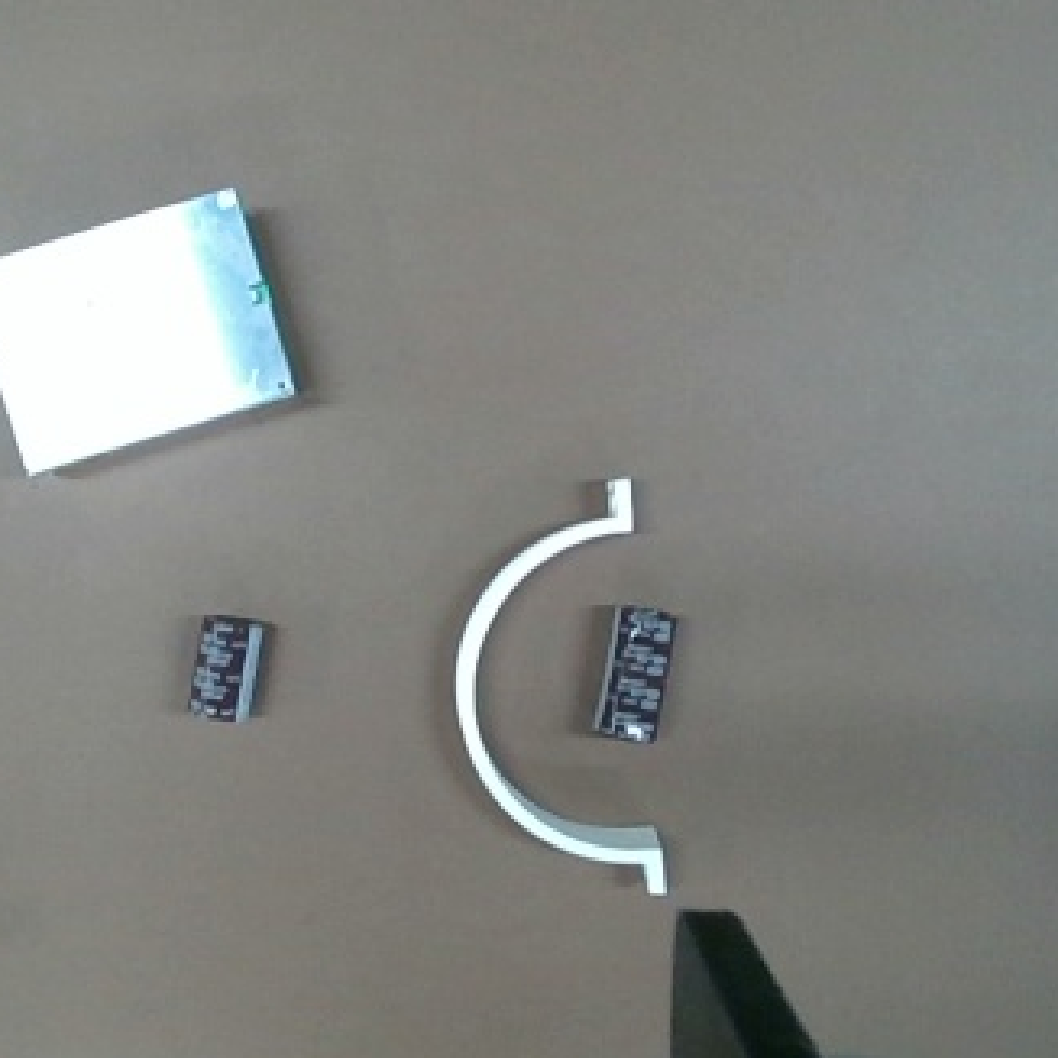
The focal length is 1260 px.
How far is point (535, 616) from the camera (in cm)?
61.6
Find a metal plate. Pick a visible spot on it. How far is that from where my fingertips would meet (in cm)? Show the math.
Where the fingertips would meet: at (303, 979), depth ≈ 16.4 cm
Metal plate: at (131, 331), depth ≈ 57.4 cm
Ahead = object depth - fingertip depth = 57.4 - 16.4 = 41.0 cm
Right of the fingertips ≈ -10.5 cm
Down from the fingertips ≈ -14.2 cm
Straight-line distance = sqrt(ahead^2 + right^2 + down^2) = sqrt(41.0^2 + (-10.5)^2 + (-14.2)^2) = 44.6 cm
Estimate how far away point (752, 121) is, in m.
0.605
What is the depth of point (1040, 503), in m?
0.612
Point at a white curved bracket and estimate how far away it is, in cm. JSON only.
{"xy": [613, 846], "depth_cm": 60.1}
